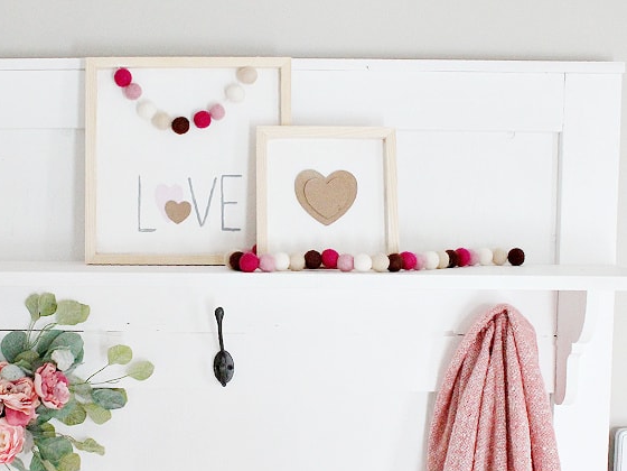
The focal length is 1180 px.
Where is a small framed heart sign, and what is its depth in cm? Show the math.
Pixel: (326, 188)
Endpoints: (256, 183), (396, 195)
Size in the image = sqrt((396 - 256)^2 + (195 - 183)^2) = 141 px
Actual size ≈ 16.9 cm
Depth = focal length * actual size / size in the image = 1180 * 16.9 / 141 = 141.4 cm
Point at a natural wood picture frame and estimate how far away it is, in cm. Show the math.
Pixel: (166, 151)
Endpoints: (117, 264), (233, 57)
Size in the image = sqrt((233 - 117)^2 + (264 - 57)^2) = 237 px
Actual size ≈ 28.9 cm
Depth = focal length * actual size / size in the image = 1180 * 28.9 / 237 = 143.9 cm
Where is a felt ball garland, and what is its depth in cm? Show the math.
Pixel: (375, 260)
Endpoints: (227, 262), (525, 258)
Size in the image = sqrt((525 - 227)^2 + (262 - 258)^2) = 298 px
Actual size ≈ 34.7 cm
Depth = focal length * actual size / size in the image = 1180 * 34.7 / 298 = 137.4 cm
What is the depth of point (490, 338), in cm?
145.0
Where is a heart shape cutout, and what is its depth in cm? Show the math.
Pixel: (326, 194)
Endpoints: (295, 191), (355, 196)
Size in the image = sqrt((355 - 295)^2 + (196 - 191)^2) = 60 px
Actual size ≈ 7.3 cm
Depth = focal length * actual size / size in the image = 1180 * 7.3 / 60 = 143.6 cm
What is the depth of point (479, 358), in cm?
144.0
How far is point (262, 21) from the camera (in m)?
1.460
